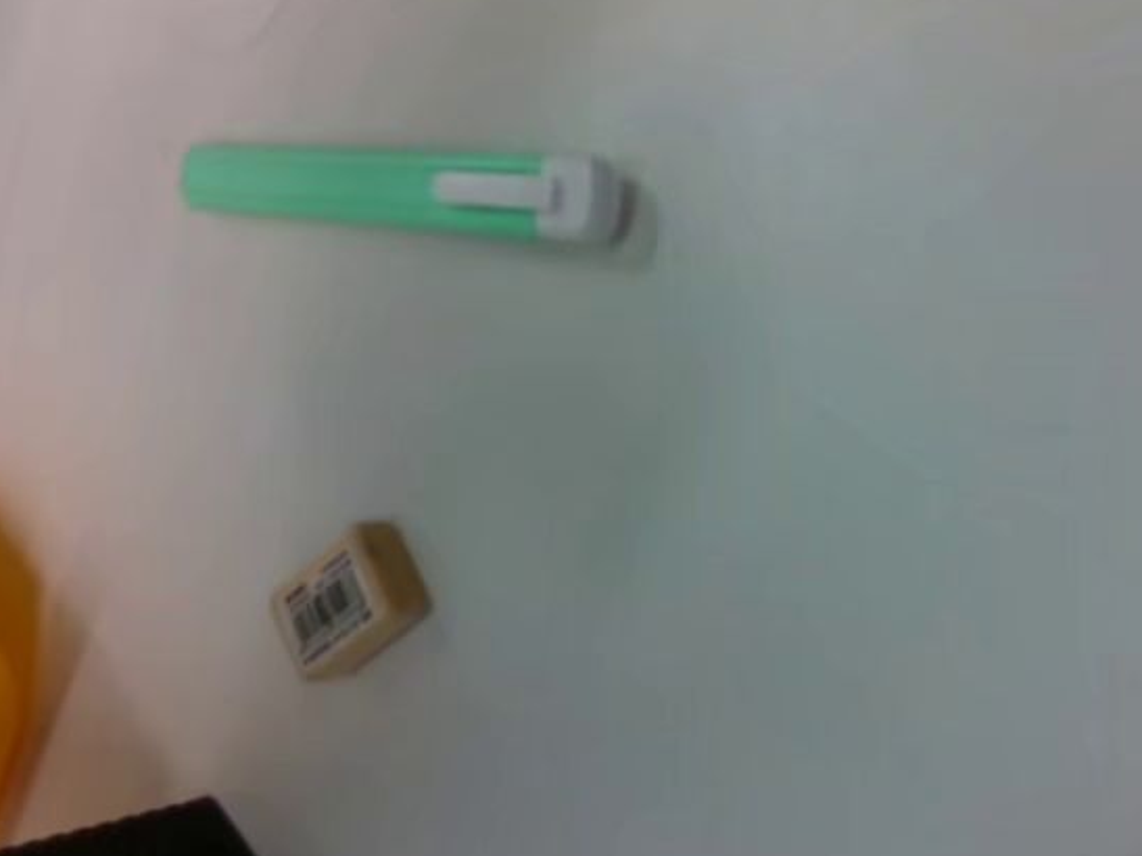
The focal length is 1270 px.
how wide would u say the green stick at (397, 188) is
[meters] 0.014 meters
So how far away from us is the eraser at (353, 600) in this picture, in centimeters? 26.1 centimeters
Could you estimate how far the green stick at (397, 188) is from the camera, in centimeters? 25.2 centimeters
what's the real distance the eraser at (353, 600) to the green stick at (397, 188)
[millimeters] 83 millimeters
